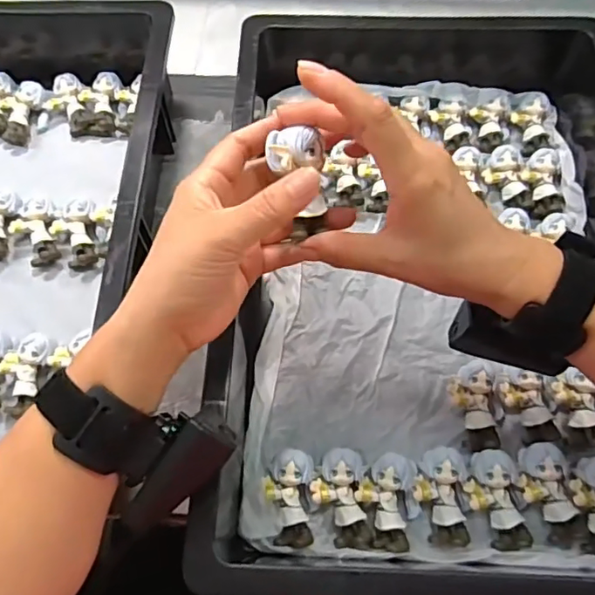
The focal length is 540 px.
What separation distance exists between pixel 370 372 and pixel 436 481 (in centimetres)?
9.1

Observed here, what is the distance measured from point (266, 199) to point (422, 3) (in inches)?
16.89

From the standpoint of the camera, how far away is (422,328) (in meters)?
0.428

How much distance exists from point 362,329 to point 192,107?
10.81 inches

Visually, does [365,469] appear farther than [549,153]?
No

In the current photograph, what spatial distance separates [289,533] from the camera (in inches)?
13.97

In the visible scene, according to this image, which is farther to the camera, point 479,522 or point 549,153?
point 549,153

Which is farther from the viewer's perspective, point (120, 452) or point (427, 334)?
point (427, 334)

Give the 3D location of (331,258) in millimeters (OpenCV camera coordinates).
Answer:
(18, -21, 294)

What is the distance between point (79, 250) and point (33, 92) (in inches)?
6.76

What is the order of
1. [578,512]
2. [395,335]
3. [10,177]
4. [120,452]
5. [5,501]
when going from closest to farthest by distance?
1. [5,501]
2. [120,452]
3. [578,512]
4. [395,335]
5. [10,177]

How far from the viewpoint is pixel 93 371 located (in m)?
0.255

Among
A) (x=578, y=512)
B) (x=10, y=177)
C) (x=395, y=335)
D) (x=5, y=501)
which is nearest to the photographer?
(x=5, y=501)

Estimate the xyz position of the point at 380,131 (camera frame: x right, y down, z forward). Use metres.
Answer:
(0.040, -0.079, 0.258)

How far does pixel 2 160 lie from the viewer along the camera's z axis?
490 mm

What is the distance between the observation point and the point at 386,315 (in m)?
0.424

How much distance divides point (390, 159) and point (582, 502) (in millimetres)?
259

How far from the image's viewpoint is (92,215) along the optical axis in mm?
444

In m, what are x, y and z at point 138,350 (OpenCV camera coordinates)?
(-0.075, 0.025, 0.253)

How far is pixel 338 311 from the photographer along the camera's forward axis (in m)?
0.433

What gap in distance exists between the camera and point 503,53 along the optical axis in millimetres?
503

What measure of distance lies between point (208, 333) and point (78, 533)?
0.115 meters

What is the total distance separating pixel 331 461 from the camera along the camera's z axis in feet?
1.199
